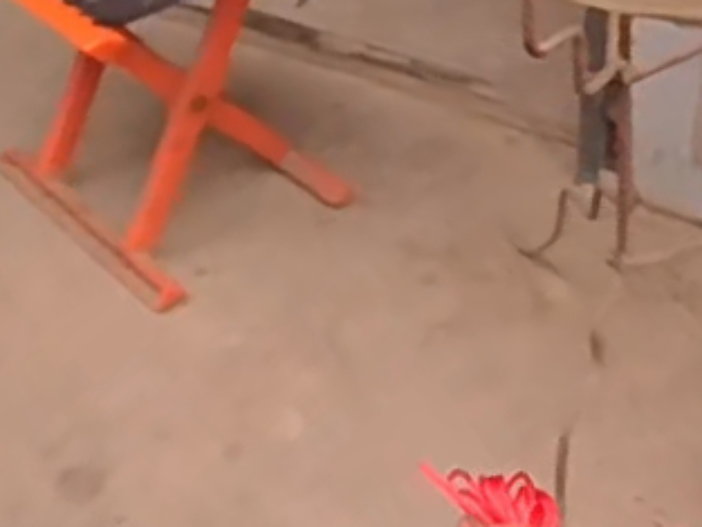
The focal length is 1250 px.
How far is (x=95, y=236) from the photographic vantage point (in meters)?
1.34

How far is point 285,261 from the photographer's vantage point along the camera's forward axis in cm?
131.9

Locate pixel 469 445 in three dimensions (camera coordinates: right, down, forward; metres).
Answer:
(0.108, 0.161, 1.111)

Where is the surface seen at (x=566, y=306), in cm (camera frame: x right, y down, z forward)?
(21.4, 4.2, 122.2)

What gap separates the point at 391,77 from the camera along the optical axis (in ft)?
4.95

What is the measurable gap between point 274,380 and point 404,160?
0.33 meters

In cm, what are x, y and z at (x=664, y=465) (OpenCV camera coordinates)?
(28.4, 18.2, 110.6)

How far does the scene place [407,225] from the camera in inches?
52.19

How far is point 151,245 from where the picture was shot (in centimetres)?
128.9

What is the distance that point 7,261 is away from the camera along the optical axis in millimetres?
1398

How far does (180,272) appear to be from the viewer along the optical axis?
4.343 feet

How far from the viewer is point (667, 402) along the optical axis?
1.15m

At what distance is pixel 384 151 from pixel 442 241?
16.0 cm

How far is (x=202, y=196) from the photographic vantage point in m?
1.38

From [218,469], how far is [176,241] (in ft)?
1.03
